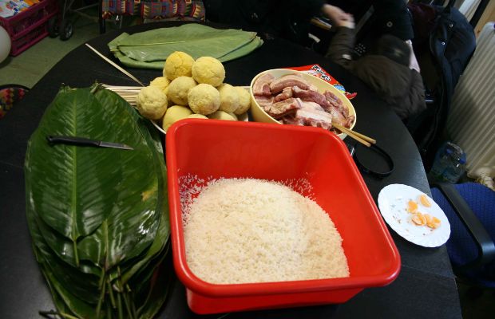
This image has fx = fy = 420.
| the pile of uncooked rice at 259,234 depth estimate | 706 millimetres |
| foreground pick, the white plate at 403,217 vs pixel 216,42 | the white plate at 403,217 |
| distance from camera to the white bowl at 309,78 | 1077 millimetres |
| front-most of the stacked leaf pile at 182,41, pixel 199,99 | pixel 199,99 |
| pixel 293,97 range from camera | 960 millimetres |
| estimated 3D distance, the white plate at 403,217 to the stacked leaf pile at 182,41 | 781 millimetres |
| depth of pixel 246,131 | 796 millimetres |
